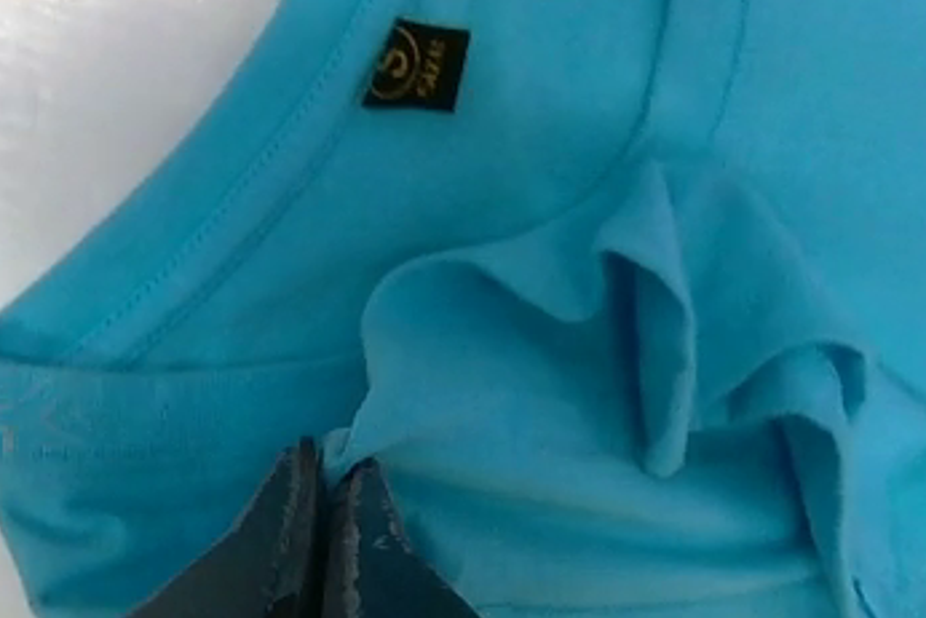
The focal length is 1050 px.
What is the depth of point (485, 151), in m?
0.201
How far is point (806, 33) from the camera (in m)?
0.210
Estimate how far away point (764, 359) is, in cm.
21.5
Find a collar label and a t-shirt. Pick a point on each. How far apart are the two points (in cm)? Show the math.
Collar label: pixel (416, 68), depth ~ 19.2 cm
T-shirt: pixel (865, 25), depth ~ 21.3 cm
Difference across the image ~ 9.4 cm
Depth difference = 21.3 - 19.2 = 2.1 cm
Total distance = sqrt(difference across the image**2 + depth difference**2) = sqrt(9.4**2 + 2.1**2) = 9.6 cm
